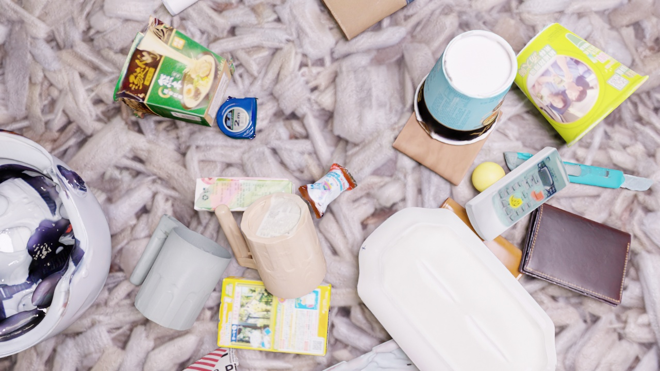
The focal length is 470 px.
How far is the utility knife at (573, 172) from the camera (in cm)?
60.2
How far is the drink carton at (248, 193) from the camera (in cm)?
61.1
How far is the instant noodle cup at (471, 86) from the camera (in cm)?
55.4
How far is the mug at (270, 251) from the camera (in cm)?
57.0
